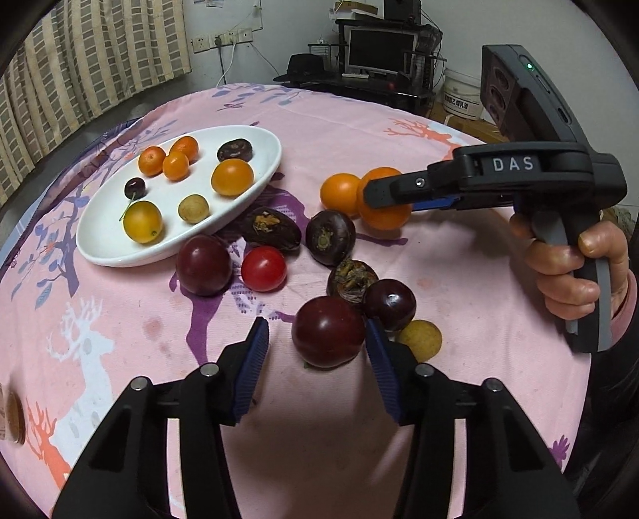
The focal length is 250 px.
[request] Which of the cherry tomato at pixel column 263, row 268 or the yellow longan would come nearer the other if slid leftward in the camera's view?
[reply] The yellow longan
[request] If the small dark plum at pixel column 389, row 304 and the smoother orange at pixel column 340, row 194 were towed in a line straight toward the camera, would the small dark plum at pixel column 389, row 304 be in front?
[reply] Yes
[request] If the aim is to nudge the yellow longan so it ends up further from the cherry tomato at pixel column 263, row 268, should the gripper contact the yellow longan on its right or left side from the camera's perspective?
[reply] Left
